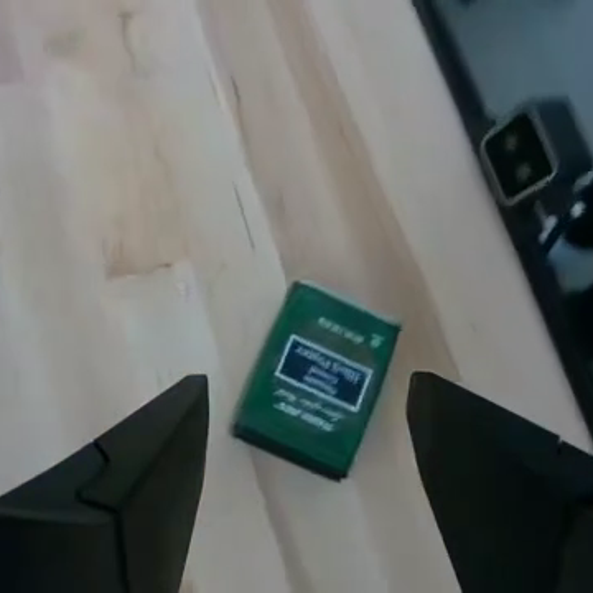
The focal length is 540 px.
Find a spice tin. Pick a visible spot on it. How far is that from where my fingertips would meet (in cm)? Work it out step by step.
Where the fingertips would meet: pixel (312, 394), depth: about 11.0 cm
Spice tin: pixel (315, 379), depth: about 25.1 cm
Forward = object depth - fingertip depth = 25.1 - 11.0 = 14.1 cm
Right of the fingertips: about 1.4 cm
Down from the fingertips: about 1.8 cm
Total distance = sqrt(forward^2 + right^2 + down^2) = sqrt(14.1^2 + 1.4^2 + 1.8^2) = 14.3 cm
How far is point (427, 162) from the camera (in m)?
0.321
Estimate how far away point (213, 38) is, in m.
0.317
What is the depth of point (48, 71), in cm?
29.5
